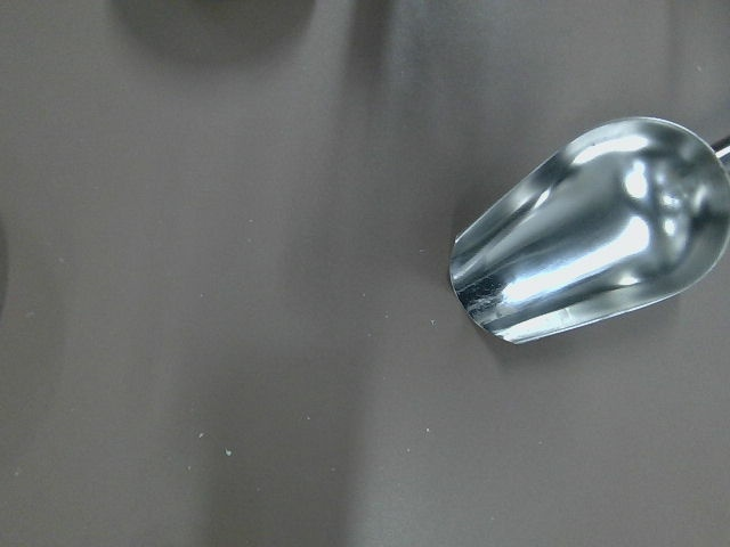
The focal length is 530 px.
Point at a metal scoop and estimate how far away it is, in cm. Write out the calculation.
Position in the image: (592, 228)
Edge pixels: (567, 143), (624, 314)
Span in pixels = √((624 − 567)² + (314 − 143)²) = 180 px
Physical span ≈ 9.9 cm
Depth = focal length × physical span ÷ span in pixels = 530 × 9.9 ÷ 180 = 29.1 cm
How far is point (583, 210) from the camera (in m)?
0.293
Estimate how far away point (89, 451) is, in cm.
31.5
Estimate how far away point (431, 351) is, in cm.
31.2
